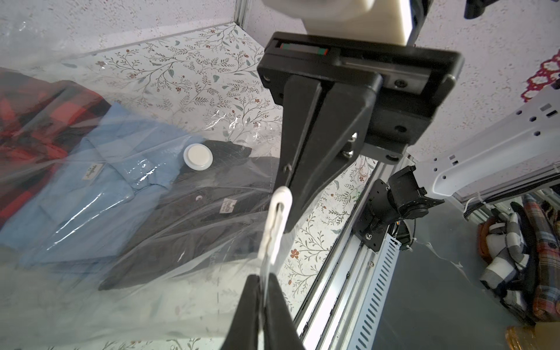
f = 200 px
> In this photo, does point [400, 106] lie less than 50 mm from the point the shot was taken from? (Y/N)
N
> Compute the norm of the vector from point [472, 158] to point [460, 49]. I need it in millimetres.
376
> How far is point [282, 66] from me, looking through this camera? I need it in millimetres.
117
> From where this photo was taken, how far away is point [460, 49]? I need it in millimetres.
500
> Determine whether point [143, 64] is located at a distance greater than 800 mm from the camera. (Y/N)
N
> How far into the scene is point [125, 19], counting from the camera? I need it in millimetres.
502
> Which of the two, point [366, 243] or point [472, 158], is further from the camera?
point [366, 243]
